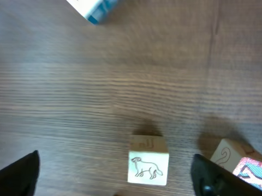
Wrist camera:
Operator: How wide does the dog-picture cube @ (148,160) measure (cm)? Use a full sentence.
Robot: From the image, the width of the dog-picture cube @ (148,160) is estimated at 3.0 centimetres.
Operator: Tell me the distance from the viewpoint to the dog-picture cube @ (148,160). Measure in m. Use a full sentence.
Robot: From the lens, the dog-picture cube @ (148,160) is about 0.134 metres away.
